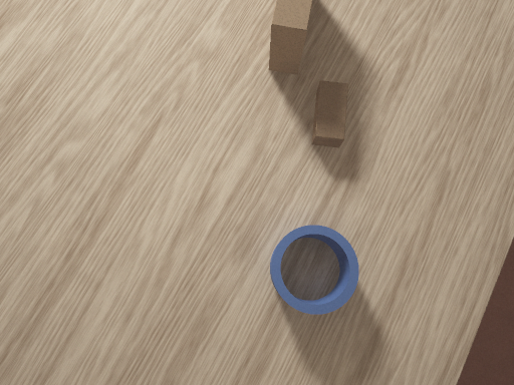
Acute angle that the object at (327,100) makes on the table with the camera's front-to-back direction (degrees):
7
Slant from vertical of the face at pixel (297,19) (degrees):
90
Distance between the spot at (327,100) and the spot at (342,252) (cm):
19.1
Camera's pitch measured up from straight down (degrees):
12
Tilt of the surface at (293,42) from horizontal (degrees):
90
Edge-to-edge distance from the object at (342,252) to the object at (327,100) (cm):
11.2
